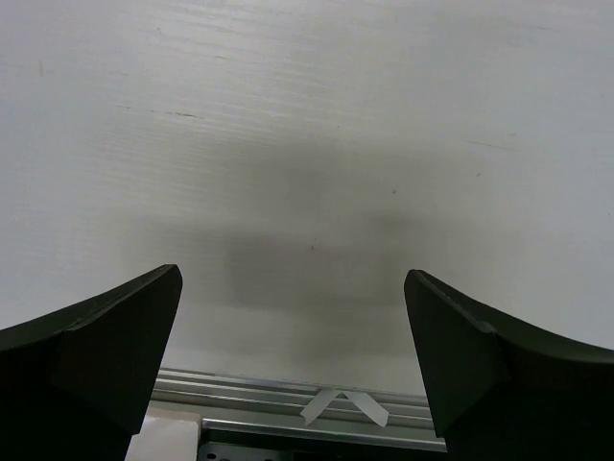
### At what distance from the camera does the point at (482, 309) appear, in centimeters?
The point at (482, 309) sits about 10.0 centimeters away.

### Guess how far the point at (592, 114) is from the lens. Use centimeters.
Somewhere near 17.2 centimeters.

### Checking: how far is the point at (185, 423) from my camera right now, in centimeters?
I'd say 25.0 centimeters.

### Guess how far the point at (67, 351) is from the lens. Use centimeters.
It's roughly 8.0 centimeters from the lens.

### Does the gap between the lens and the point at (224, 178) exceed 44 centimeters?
nope

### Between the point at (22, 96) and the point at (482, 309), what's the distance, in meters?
My estimate is 0.203 meters.

